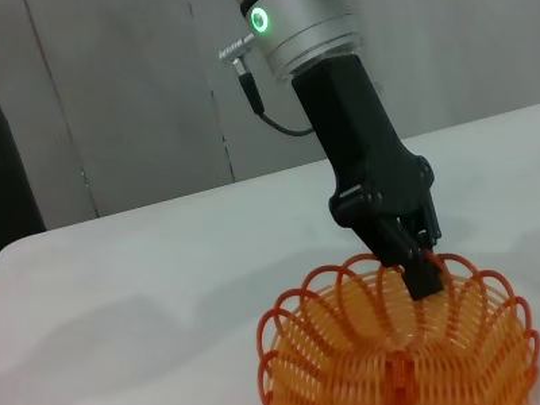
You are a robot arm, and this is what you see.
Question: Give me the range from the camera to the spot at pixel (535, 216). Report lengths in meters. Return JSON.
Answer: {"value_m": 0.624}

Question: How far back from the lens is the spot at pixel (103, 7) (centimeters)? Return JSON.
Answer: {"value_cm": 209.6}

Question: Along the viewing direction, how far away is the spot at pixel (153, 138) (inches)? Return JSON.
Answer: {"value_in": 87.8}

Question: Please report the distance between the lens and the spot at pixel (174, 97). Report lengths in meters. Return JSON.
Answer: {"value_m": 2.184}

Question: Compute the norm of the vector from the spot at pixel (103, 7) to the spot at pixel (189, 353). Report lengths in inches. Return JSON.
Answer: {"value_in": 67.2}

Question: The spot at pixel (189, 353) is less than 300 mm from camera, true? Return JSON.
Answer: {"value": false}

